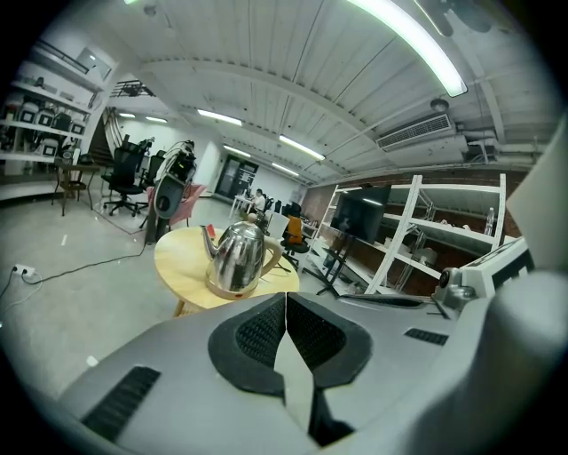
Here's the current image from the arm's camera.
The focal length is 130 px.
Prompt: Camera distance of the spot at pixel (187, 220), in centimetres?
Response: Around 189cm

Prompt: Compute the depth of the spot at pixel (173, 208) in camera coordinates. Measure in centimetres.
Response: Around 127cm

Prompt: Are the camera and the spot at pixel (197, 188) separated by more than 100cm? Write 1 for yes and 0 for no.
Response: 1

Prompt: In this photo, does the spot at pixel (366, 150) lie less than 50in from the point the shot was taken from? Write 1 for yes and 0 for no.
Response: 0

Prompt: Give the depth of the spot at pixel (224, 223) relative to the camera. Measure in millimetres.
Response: Around 3311mm

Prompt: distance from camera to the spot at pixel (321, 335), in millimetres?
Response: Around 63mm

